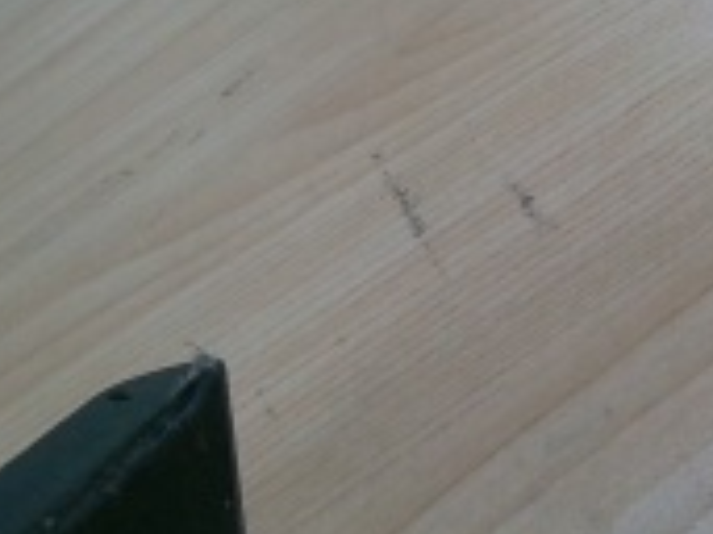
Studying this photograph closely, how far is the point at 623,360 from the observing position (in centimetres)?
14.4

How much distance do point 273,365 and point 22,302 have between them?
0.267 feet

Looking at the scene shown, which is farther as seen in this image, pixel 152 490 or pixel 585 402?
pixel 585 402

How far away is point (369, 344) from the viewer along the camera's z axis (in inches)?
6.86

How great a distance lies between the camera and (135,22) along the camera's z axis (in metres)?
0.286

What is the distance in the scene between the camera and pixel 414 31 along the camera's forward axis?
220 millimetres

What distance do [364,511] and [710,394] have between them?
6.2 cm

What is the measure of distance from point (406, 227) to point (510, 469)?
60 mm

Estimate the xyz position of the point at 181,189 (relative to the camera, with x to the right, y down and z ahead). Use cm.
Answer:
(-4.0, -1.8, 23.0)

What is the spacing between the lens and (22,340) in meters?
0.228

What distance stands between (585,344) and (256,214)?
8.9cm

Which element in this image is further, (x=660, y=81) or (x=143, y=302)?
(x=143, y=302)

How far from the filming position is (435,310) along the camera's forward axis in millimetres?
171

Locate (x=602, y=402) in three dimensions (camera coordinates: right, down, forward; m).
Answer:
(0.040, 0.022, 0.142)

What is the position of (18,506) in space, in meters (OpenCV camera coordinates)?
(-0.025, 0.018, 0.073)

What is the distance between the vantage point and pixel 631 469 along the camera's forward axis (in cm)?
13.4

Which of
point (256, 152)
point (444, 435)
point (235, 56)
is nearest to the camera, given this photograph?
point (444, 435)

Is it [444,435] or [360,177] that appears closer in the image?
[444,435]

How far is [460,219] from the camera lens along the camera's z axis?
0.589 feet

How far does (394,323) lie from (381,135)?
5.0 centimetres

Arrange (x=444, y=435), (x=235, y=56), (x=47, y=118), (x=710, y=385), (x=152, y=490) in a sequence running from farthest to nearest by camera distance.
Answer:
(x=47, y=118) → (x=235, y=56) → (x=444, y=435) → (x=710, y=385) → (x=152, y=490)

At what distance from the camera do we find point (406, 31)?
0.221 meters

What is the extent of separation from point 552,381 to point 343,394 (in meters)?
0.041
